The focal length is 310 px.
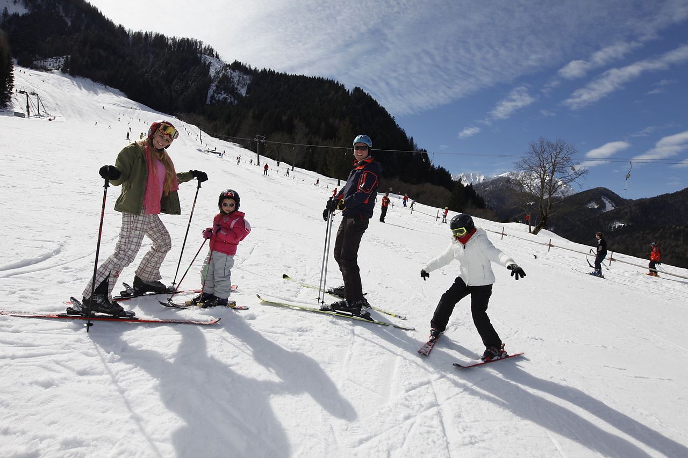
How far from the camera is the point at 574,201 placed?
29078 millimetres

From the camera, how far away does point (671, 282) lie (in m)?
11.8

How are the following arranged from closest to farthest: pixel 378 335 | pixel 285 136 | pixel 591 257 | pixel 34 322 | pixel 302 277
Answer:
pixel 34 322 → pixel 378 335 → pixel 302 277 → pixel 591 257 → pixel 285 136

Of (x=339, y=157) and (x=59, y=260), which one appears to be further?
(x=339, y=157)

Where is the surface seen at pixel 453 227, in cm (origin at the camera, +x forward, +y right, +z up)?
(338, 119, 2)

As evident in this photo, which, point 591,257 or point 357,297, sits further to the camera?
point 591,257

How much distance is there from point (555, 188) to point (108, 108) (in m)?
91.4

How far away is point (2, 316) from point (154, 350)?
1.29m

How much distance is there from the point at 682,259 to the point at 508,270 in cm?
9319

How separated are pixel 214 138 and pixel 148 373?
8060 cm

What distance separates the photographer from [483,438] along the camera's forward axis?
88.5 inches

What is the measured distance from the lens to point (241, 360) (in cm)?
261

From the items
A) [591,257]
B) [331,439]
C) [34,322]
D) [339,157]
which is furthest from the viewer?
[339,157]

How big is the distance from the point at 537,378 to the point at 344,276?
7.57 feet

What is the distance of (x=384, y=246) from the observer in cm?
930

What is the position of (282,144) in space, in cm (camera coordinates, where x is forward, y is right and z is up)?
(5975, -1172, 1632)

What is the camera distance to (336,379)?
259 centimetres

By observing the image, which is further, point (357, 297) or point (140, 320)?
point (357, 297)

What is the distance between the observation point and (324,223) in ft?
37.8

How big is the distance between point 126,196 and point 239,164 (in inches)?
1544

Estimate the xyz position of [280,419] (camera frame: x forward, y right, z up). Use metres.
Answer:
(2.07, -0.42, -1.27)

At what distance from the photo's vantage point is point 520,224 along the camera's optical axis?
1181 inches

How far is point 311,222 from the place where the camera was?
11344 millimetres
